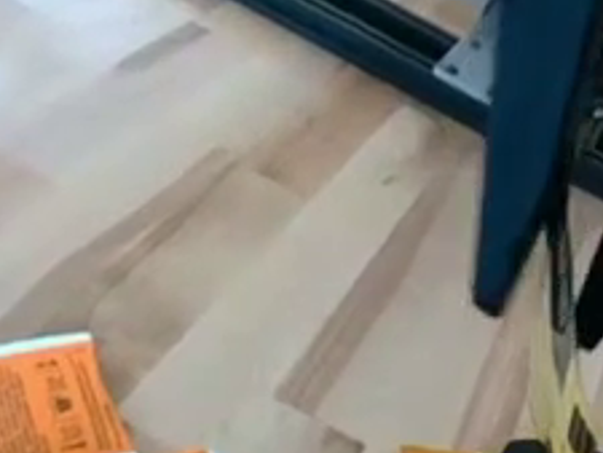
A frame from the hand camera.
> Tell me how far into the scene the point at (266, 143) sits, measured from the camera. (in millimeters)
493
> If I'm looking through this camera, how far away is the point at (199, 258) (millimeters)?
409
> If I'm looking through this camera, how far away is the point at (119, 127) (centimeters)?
46.7
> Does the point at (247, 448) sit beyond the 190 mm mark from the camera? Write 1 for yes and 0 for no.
1
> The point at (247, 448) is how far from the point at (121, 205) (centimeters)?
14.1
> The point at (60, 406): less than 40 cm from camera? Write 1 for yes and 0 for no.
1
